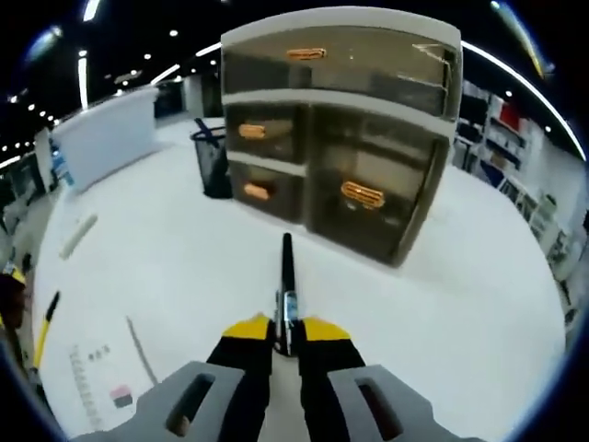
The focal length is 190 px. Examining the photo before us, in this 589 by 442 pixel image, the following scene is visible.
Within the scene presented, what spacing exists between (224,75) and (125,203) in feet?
0.97

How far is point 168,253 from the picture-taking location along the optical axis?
188 millimetres

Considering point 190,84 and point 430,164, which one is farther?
point 190,84

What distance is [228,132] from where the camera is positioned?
0.651 feet

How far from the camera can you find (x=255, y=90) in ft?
0.49

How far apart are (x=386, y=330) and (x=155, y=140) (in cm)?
78.1

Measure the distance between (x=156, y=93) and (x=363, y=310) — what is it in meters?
0.76

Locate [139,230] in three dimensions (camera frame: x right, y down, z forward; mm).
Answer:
(-211, 4, 216)

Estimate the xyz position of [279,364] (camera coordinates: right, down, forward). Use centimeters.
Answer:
(-0.7, 9.4, 11.1)

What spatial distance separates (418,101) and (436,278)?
17.6 centimetres

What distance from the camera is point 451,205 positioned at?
0.30 meters

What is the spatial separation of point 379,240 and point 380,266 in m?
0.03

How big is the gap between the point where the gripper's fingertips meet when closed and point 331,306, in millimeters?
33

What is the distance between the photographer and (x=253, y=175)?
8.37 inches

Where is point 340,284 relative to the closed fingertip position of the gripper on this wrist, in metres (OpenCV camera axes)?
(0.035, -0.005, 0.038)

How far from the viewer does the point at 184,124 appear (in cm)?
114.8

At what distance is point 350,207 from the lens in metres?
0.17

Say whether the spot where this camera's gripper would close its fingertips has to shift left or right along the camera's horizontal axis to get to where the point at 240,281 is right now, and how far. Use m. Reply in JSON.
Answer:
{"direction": "left", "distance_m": 0.055}

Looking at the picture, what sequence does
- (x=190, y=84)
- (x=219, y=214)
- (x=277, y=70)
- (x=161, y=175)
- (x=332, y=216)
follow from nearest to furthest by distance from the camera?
(x=277, y=70) < (x=332, y=216) < (x=219, y=214) < (x=161, y=175) < (x=190, y=84)

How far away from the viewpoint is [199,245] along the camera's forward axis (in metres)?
0.20

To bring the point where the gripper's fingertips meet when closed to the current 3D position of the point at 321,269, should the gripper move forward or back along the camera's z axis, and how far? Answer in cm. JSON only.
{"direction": "forward", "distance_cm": 5.3}

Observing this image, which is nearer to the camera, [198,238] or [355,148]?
[355,148]

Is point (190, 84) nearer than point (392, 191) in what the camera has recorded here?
No

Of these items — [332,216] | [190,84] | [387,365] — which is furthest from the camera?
[190,84]

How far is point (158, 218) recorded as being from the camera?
0.781ft

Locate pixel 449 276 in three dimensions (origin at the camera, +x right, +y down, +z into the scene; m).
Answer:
(0.185, 0.056, 0.164)

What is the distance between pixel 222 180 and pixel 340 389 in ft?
0.91
